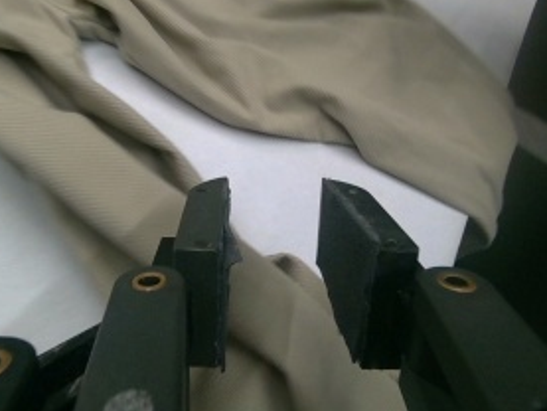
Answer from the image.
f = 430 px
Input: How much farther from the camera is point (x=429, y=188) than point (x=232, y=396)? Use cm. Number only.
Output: 9.1
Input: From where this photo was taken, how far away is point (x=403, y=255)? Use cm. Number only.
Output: 7.8
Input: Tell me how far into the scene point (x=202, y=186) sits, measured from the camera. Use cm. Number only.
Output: 10.3
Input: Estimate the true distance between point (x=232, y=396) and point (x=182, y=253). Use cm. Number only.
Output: 4.7
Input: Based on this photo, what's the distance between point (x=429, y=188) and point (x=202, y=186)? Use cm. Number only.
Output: 12.5
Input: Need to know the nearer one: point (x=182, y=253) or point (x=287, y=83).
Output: point (x=182, y=253)
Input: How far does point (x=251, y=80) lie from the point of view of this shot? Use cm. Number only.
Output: 19.7
